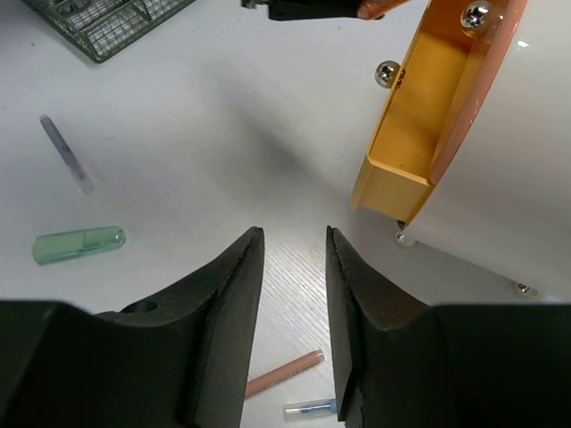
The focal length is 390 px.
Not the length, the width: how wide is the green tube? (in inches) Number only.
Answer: 1.0
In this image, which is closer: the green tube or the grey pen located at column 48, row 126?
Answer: green tube
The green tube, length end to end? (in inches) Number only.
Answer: 3.5
